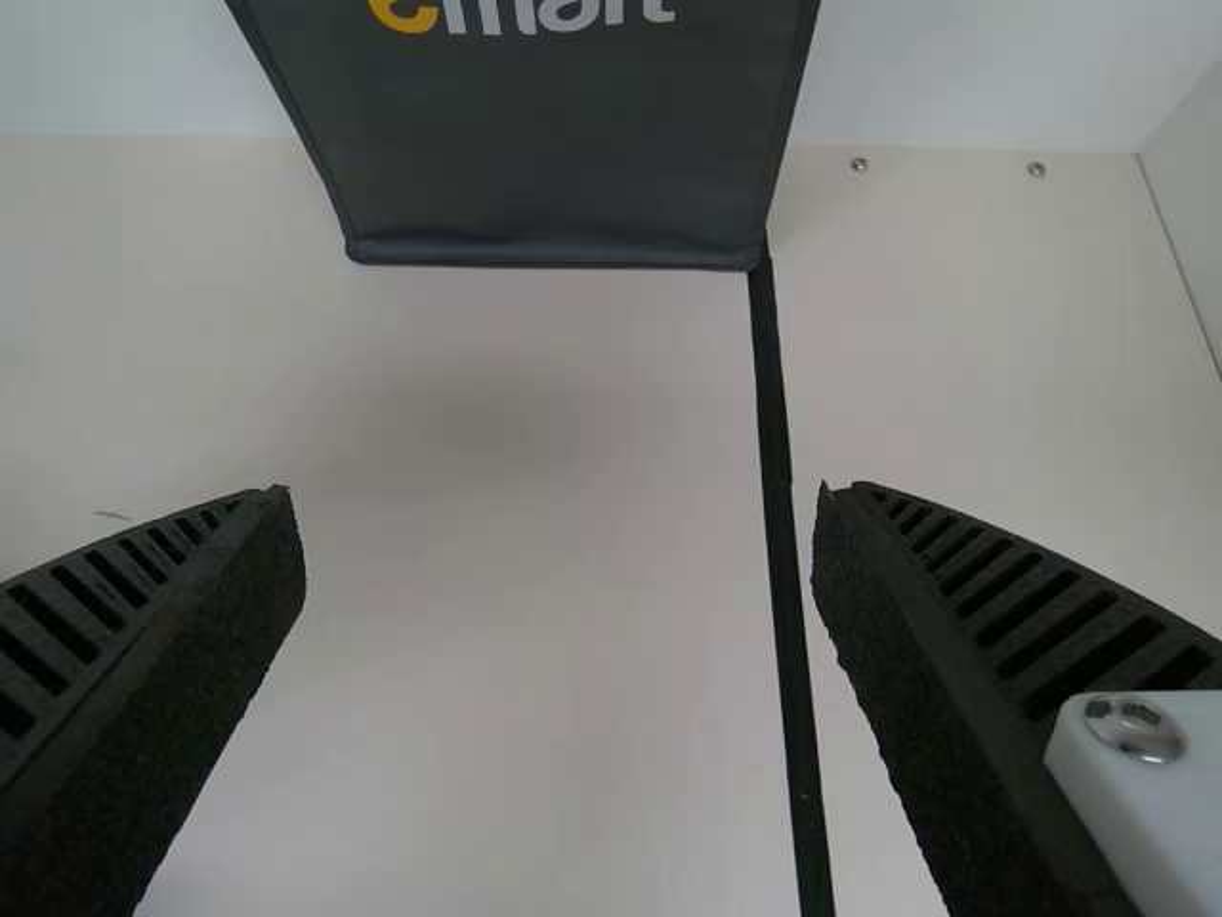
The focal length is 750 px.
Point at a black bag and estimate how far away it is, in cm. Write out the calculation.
Position in the image: (478, 132)
Edges: (300, 134), (785, 134)
Size in pixels = 785 − 300 = 485 px
True size ≈ 28.6 cm
Distance from the camera = focal length × true size / size in pixels = 750 × 28.6 / 485 = 44.2 cm
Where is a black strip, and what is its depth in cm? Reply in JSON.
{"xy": [808, 793], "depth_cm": 39.4}
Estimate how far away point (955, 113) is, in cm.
56.2
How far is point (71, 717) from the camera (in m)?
0.07
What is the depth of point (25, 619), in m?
0.08
